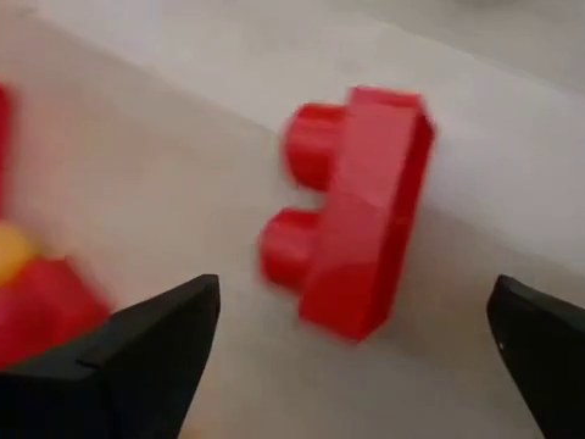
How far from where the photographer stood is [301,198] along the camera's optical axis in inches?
5.58

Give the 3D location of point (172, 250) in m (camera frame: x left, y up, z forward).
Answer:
(0.047, -0.012, 0.160)

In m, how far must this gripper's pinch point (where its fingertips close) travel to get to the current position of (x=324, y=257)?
0.014

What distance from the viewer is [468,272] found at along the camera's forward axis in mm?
123

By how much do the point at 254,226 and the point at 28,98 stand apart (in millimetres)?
126

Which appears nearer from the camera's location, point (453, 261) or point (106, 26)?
point (453, 261)

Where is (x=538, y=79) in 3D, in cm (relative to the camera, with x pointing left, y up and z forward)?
(-7.6, 4.3, 11.6)

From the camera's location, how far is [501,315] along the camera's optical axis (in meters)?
0.095

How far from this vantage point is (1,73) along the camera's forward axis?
0.628 ft

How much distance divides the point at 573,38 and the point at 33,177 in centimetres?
21.7

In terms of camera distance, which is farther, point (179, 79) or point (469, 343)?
point (179, 79)

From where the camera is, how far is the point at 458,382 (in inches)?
4.86

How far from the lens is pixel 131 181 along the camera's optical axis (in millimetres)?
167

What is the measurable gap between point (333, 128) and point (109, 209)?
110 millimetres

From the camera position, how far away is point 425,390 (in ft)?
0.416

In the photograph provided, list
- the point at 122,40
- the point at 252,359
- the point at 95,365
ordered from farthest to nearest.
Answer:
1. the point at 122,40
2. the point at 252,359
3. the point at 95,365

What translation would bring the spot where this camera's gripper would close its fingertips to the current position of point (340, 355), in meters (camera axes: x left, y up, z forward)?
(0.001, -0.028, 0.028)

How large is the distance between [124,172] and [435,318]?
0.438 feet

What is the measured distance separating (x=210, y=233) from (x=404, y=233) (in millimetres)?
76

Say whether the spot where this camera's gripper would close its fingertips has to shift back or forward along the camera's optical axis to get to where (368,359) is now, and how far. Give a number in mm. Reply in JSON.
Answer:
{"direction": "forward", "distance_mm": 25}

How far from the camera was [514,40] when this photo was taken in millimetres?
119

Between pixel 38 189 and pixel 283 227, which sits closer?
pixel 283 227

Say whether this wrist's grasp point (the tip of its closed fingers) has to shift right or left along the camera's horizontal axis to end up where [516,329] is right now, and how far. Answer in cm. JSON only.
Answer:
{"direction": "right", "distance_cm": 3.4}

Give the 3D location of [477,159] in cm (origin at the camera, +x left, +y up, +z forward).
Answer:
(-5.9, 1.9, 12.2)

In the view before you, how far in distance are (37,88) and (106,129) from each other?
0.145 feet

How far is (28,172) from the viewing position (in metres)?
0.186

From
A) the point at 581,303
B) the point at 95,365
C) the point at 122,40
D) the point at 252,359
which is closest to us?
the point at 95,365
